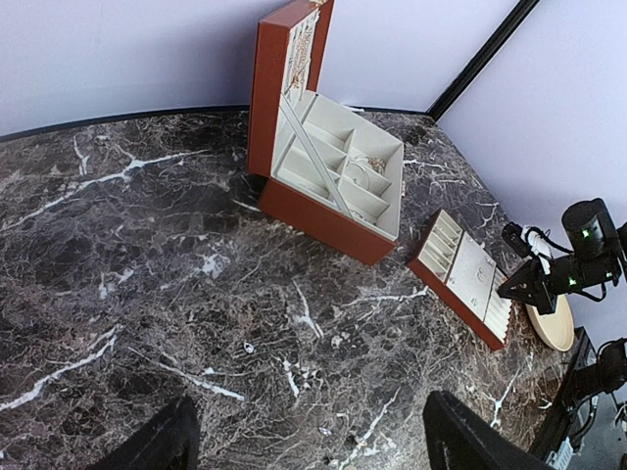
> how far away is the spot at pixel (559, 327) from the camera in this shot
Answer in centimeters. Digits only.
57.0
> how far away is the spot at pixel (377, 435) from the camera in this shot
Answer in centimeters. Digits only.
31.6
> how far away is the spot at pixel (297, 399) from the camera in this shot
Answer in centimeters. Digits only.
30.7
> how far away is the spot at pixel (504, 422) from the camera in this shot
Answer in centimeters. Digits only.
39.0
> how far away is the spot at pixel (500, 346) from the camera in this shot
Answer in centimeters. Digits only.
44.9
> how far away is the spot at pixel (98, 277) from the camera in this shot
Answer in centimeters. Digits only.
28.6
